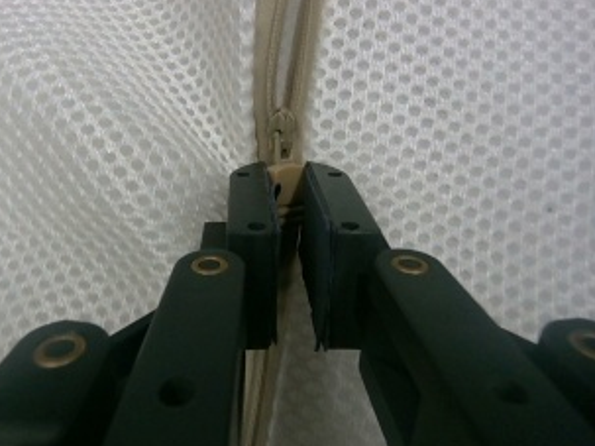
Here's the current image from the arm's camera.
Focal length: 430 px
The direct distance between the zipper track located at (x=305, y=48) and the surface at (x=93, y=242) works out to eight centimetres.
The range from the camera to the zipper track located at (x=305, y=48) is eleven centimetres.
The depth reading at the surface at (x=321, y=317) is eight centimetres.
